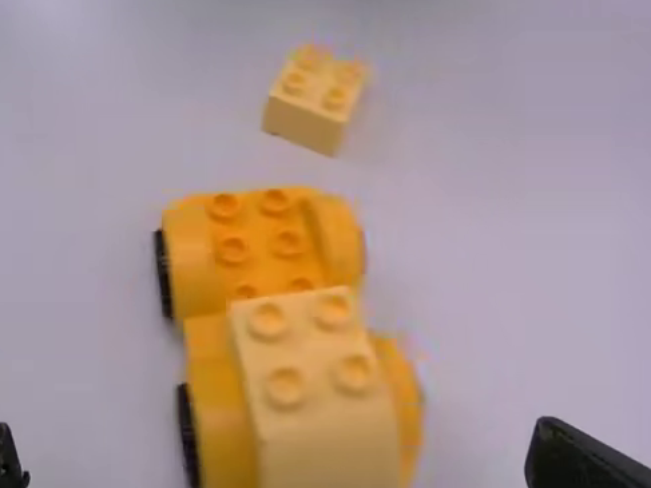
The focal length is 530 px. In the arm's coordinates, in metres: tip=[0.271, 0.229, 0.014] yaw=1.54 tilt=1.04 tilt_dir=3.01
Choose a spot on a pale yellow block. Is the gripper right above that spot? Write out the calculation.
Pale yellow block: pixel (316, 400)
Where the gripper would land: (260, 472)
Offset right in the image ≈ 0.011 m
Offset up in the image ≈ 0.014 m
Image right, in the arm's axes = (cos(yaw), sin(yaw)) = (cos(1.54), sin(1.54)) = (0.031, 1.000)
Image up, in the arm's axes = (-sin(yaw), cos(yaw)) = (-1.000, 0.031)
Move = offset right × image right + offset up × image up = 0.011 × (0.031, 1.000) + 0.014 × (-1.000, 0.031) = (-0.014, 0.011) m
New position = tip + move = (0.271, 0.229) + (-0.014, 0.011) = (0.257, 0.240) m
Distance to move = √((-0.014)² + 0.011²) = 0.018 m
Lined up (within 0.02 m)? 0.018 < 0.02, so yes
